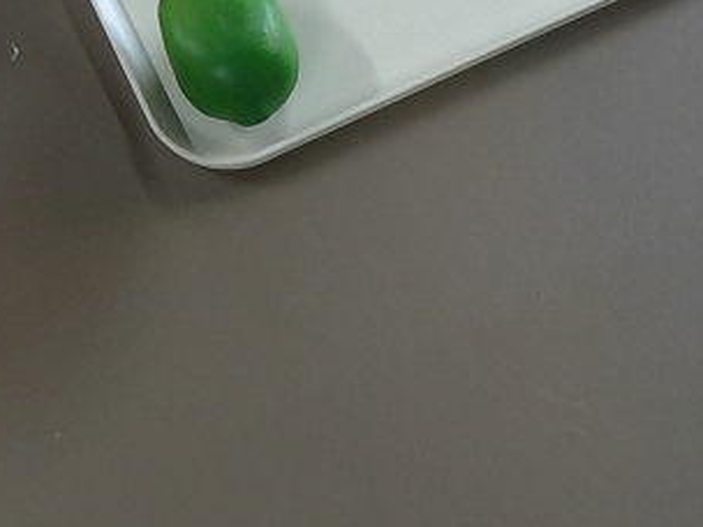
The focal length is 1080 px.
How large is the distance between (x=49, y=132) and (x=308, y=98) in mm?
105

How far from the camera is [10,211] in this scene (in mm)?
433

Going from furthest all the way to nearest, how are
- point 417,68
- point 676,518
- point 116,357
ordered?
1. point 417,68
2. point 116,357
3. point 676,518

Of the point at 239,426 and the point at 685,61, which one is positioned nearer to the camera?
the point at 239,426

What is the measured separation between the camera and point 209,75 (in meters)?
0.407

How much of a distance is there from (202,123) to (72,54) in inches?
2.54

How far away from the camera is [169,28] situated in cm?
41.1

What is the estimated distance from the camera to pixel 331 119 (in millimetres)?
432

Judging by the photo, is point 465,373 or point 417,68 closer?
point 465,373

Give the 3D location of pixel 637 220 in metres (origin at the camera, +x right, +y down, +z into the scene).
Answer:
(0.114, -0.017, 0.423)

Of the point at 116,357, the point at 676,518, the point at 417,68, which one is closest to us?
the point at 676,518

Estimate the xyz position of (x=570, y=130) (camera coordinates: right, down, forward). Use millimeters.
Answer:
(89, -54, 437)

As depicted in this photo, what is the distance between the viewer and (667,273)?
1.364 feet

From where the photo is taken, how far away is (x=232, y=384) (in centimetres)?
40.8

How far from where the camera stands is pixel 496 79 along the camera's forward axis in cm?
44.5

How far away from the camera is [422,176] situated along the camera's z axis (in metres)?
0.432

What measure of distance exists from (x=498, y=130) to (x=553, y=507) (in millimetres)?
152

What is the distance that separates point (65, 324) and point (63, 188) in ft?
0.185

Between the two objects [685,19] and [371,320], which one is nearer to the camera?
[371,320]

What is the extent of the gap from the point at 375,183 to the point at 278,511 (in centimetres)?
13.4

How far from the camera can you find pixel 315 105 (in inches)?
17.36

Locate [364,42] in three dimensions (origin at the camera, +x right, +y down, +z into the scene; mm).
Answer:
(5, -92, 450)

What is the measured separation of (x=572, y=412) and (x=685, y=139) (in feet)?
0.407
